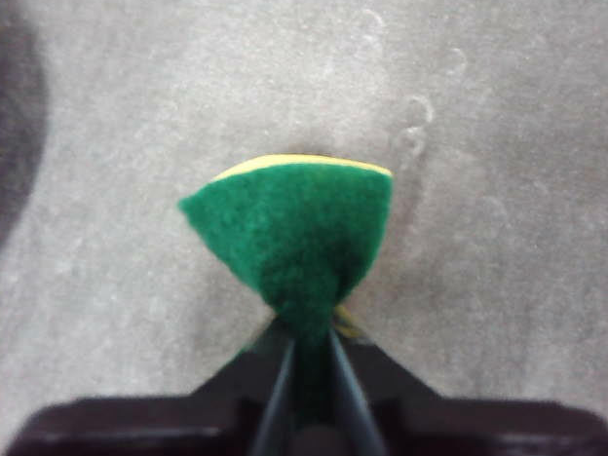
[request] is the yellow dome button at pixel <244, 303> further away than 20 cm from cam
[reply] This image doesn't seem to have a yellow dome button in it.
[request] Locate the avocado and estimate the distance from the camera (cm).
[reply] I don't see an avocado.
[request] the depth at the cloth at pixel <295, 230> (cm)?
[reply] 11.5 cm
